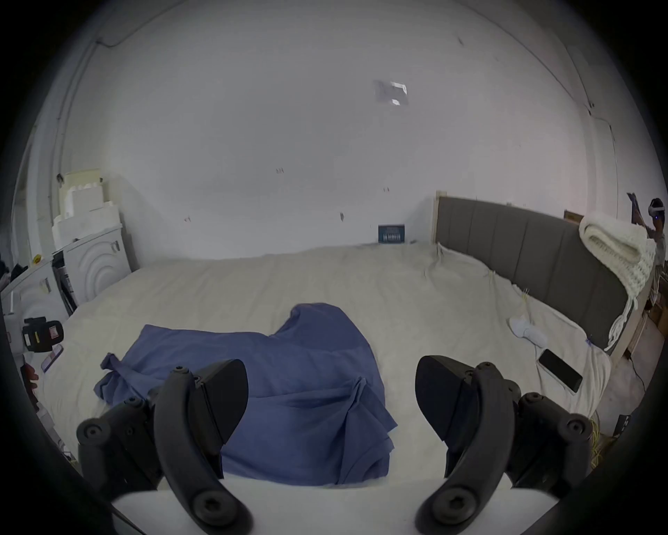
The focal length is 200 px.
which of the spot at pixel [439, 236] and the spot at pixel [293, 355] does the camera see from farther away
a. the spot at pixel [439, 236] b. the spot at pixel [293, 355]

a. the spot at pixel [439, 236]

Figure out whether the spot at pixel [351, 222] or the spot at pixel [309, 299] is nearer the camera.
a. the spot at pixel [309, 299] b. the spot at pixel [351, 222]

a. the spot at pixel [309, 299]

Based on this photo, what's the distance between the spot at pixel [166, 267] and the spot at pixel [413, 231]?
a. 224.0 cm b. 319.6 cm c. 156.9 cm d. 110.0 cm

c. 156.9 cm

